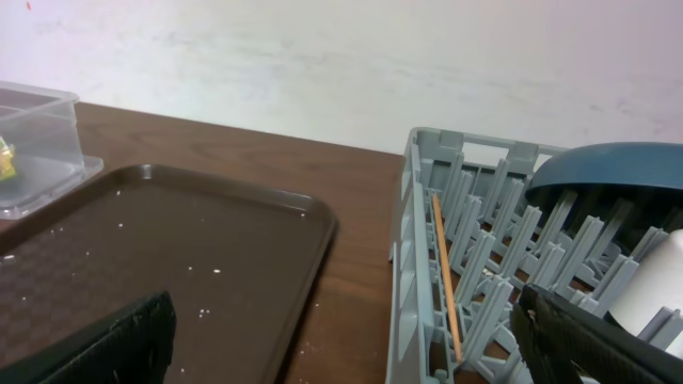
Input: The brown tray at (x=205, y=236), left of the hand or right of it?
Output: Left.
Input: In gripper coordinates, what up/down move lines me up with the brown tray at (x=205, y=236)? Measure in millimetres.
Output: 128mm down.
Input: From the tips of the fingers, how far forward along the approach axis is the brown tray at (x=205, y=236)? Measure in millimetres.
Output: 244mm.
